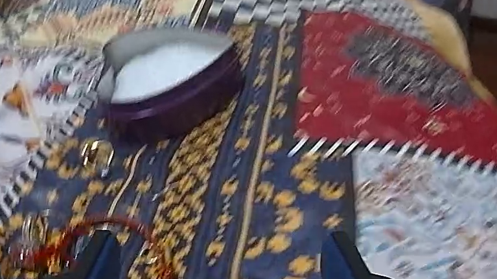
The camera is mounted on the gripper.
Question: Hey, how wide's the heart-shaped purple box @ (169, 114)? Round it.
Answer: 9 centimeters.

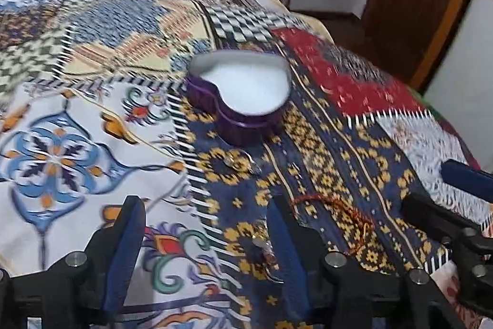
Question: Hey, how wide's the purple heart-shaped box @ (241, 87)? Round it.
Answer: 9 centimeters.

